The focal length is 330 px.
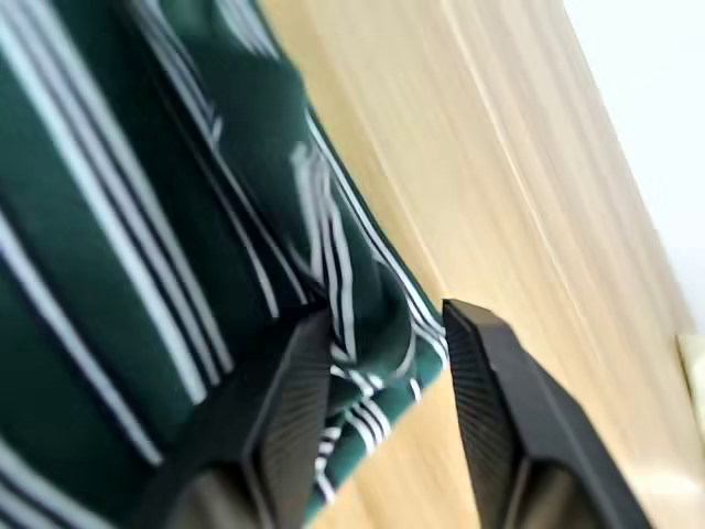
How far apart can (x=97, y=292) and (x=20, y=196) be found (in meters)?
0.03

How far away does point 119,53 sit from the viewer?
0.09m

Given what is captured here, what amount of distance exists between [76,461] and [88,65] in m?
0.10

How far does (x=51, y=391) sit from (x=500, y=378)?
0.332 ft

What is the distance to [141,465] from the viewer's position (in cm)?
8.6

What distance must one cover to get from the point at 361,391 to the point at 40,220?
0.313ft

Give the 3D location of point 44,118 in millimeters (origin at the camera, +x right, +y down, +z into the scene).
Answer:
(-78, -41, 82)

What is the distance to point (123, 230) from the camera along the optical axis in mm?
88

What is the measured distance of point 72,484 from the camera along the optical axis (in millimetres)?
79

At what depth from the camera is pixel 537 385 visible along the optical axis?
6.3 cm

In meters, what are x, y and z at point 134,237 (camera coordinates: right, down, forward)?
(-0.059, -0.012, 0.088)

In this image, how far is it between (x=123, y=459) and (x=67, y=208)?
65 millimetres

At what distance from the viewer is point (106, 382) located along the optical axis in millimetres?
84

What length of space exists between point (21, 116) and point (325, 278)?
8.3 cm

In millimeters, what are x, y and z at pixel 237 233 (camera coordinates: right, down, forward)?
(-33, -14, 91)

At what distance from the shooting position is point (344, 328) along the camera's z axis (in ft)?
0.32

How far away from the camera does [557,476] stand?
0.05m

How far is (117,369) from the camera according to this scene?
3.36 inches
